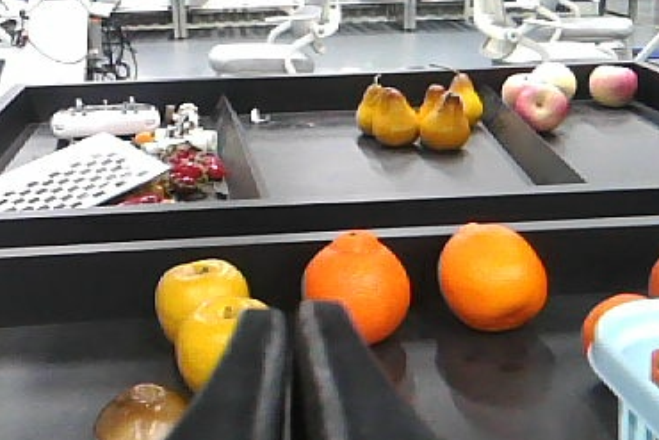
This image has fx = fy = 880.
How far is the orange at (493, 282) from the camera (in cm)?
75.7
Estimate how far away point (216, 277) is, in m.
0.737
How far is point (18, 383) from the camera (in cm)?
70.1
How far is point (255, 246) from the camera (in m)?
0.808
